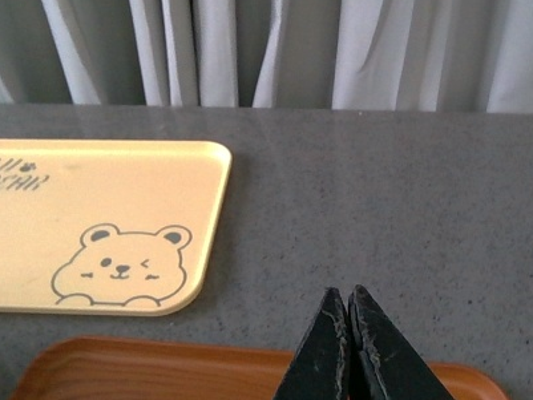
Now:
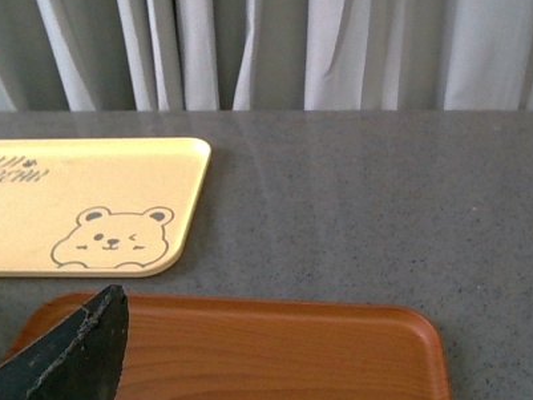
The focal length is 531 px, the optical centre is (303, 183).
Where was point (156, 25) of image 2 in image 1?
[170, 13]
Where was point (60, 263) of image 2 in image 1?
[62, 296]
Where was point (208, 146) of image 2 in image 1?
[228, 152]
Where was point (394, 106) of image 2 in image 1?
[432, 107]
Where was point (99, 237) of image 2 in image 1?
[106, 262]
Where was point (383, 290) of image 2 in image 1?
[438, 339]
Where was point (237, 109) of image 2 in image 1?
[258, 106]
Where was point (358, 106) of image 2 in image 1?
[393, 107]
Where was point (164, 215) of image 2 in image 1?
[180, 237]
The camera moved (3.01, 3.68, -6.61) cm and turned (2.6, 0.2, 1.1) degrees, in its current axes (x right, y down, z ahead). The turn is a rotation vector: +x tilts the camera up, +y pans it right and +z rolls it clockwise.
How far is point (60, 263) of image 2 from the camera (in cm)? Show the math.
Match in image 1: (62, 296)
Lens distortion: small
Corrected for the turn = (62, 296) rotated by (-2.6, -0.2, -1.1) degrees = (60, 326)
Disparity in y = 326 − 263 = 63 px
Pixels from centre = 326 − 183 = 143 px
Depth = (focal length × move down − pixels from centre × move ahead) ÷ disparity = (531 × 3.68 − 143 × (-6.61)) ÷ 63 = (1954.08 − (-945.23)) ÷ 63 = 2899.31 ÷ 63 = 46.0 cm
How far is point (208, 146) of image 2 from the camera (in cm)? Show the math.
Match in image 1: (228, 152)
Lens distortion: small
Corrected for the turn = (228, 152) rotated by (-2.6, -0.2, -1.1) degrees = (226, 178)
Disparity in y = 178 − 146 = 32 px
Pixels from centre = 178 − 183 = -5 px
Depth = (focal length × move down − pixels from centre × move ahead) ÷ disparity = (531 × 3.68 − (-5) × (-6.61)) ÷ 32 = (1954.08 − 33.05) ÷ 32 = 1921.03 ÷ 32 = 60.0 cm
